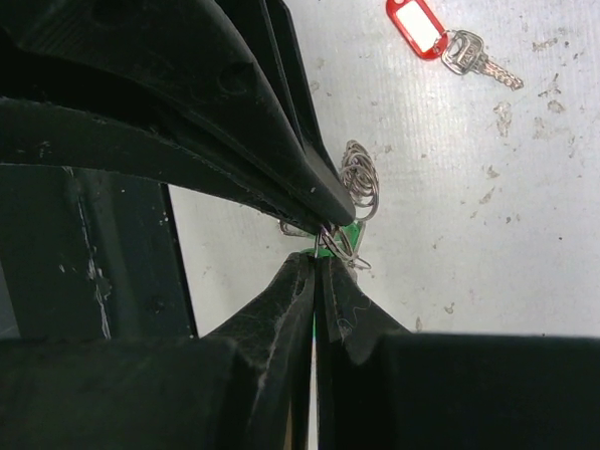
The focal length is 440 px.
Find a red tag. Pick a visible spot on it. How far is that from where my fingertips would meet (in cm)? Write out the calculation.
Where the fingertips would meet: at (313, 261), depth: about 14.9 cm
Red tag: at (409, 13), depth: about 26.9 cm
Forward = object depth - fingertip depth = 26.9 - 14.9 = 12.0 cm
Right of the fingertips: about 5.7 cm
Down from the fingertips: about -13.9 cm
Distance = sqrt(forward^2 + right^2 + down^2) = sqrt(12.0^2 + 5.7^2 + (-13.9)^2) = 19.2 cm
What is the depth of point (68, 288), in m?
0.319
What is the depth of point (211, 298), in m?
0.311
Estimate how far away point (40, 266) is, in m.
0.318
